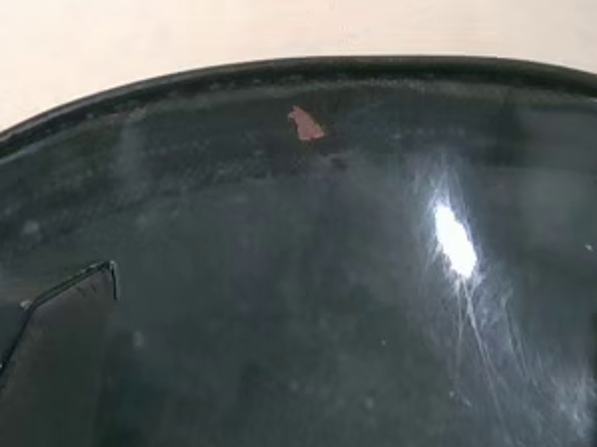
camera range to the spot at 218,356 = 0.11 m
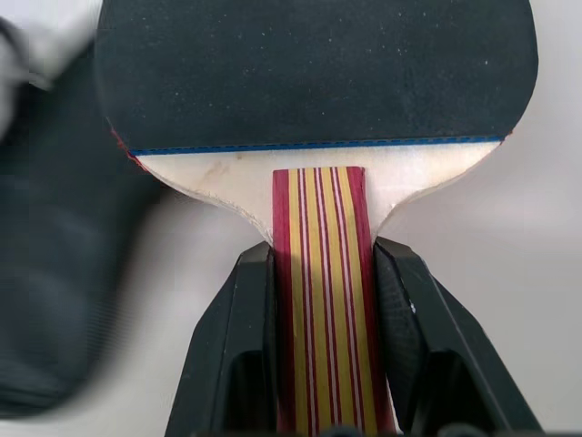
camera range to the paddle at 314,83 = 0.10 m
